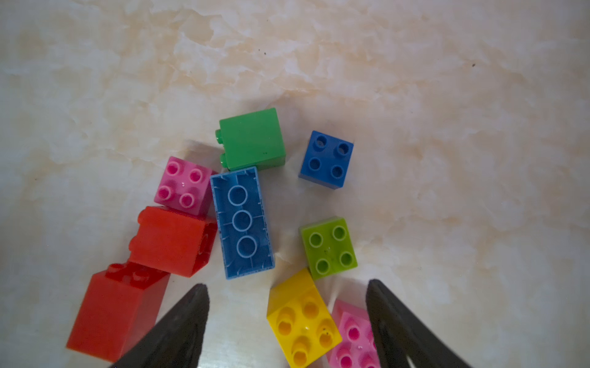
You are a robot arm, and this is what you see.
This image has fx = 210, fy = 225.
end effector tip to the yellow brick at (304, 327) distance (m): 0.04
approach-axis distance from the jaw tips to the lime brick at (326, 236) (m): 0.05
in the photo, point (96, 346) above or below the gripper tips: below
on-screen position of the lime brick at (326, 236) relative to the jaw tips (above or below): above
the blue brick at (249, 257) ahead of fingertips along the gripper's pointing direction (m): 0.04
